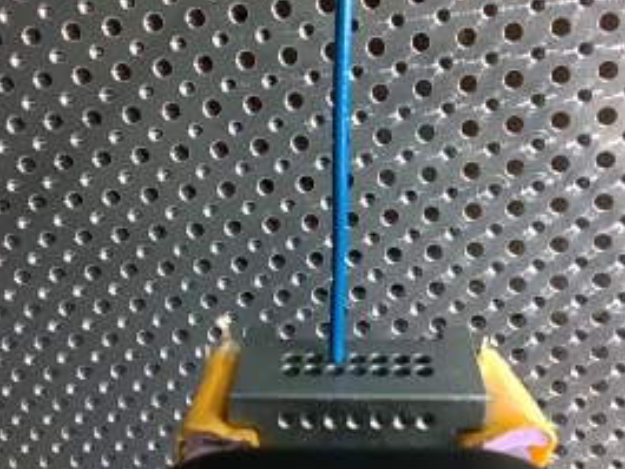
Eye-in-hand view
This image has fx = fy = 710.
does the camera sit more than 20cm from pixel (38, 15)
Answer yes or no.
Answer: Yes.
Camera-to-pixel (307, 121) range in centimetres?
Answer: Approx. 33.8cm.
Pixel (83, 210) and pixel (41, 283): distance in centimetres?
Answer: Approx. 5.2cm.
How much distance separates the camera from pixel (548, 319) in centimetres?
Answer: Approx. 35.3cm.
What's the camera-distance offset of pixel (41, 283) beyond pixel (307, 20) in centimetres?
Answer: Approx. 6.7cm.
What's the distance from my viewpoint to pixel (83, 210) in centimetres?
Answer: Approx. 37.1cm.
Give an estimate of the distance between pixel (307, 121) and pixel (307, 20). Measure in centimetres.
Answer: Approx. 4.5cm.
